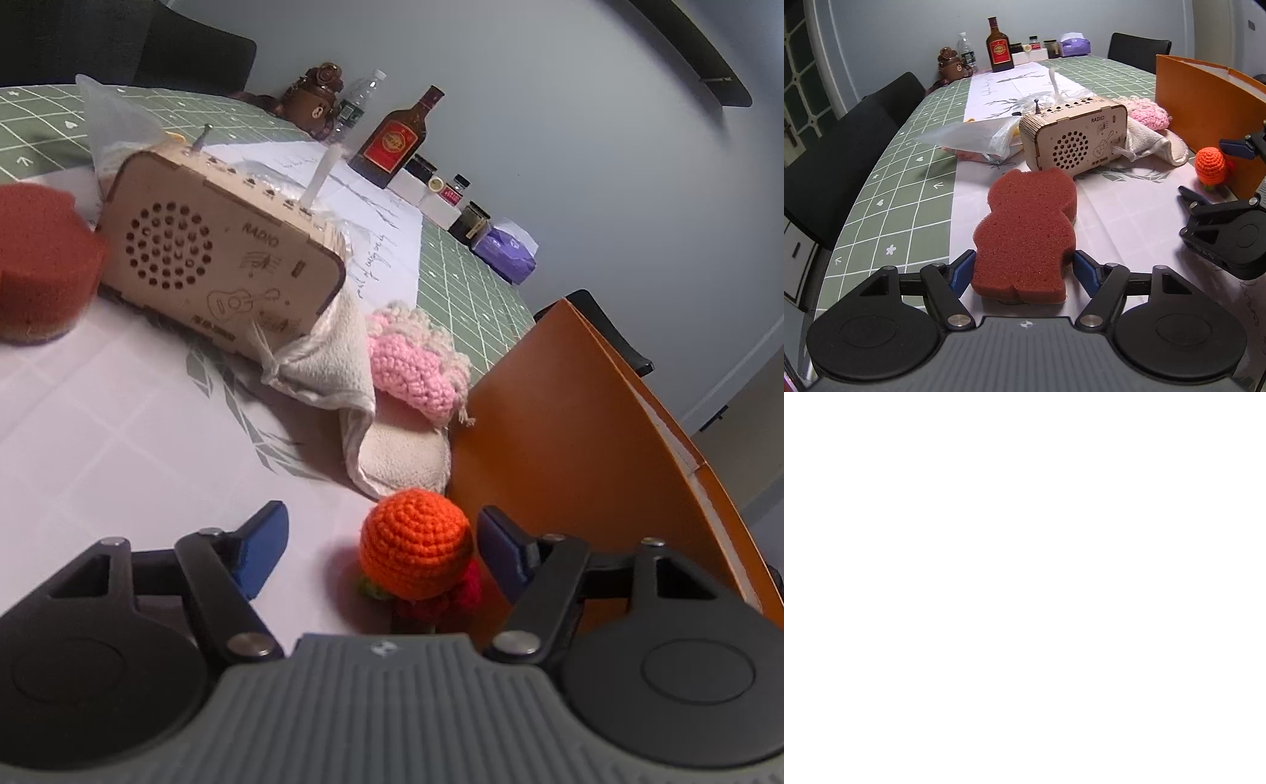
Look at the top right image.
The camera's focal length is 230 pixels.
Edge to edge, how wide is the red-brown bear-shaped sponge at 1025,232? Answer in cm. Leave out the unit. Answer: 7.0
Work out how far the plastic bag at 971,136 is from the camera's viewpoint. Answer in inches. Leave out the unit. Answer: 10.2
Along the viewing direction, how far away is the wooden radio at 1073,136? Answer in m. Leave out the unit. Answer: 0.207
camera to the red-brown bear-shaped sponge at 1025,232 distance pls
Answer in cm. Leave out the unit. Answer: 15.1
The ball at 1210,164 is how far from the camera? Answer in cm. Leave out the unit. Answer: 17.1
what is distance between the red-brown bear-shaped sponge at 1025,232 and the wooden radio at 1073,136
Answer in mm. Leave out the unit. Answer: 111
